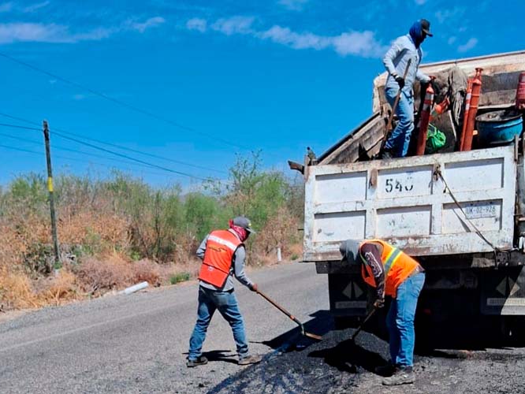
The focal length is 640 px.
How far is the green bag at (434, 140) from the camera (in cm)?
769.9
